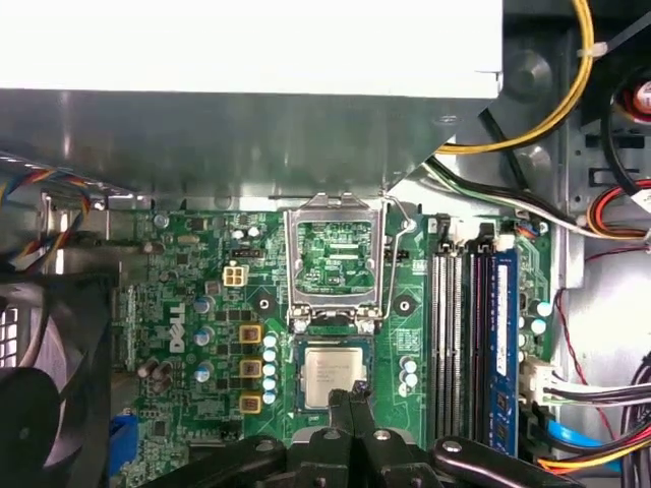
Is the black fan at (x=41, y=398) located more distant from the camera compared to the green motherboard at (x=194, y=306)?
no

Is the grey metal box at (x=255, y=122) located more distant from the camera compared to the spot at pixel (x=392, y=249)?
no

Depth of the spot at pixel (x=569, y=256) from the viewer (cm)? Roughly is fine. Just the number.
22

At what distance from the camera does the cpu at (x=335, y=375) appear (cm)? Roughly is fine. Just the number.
21

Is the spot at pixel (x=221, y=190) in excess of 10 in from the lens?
no

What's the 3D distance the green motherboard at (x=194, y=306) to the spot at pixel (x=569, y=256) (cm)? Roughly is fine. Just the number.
21

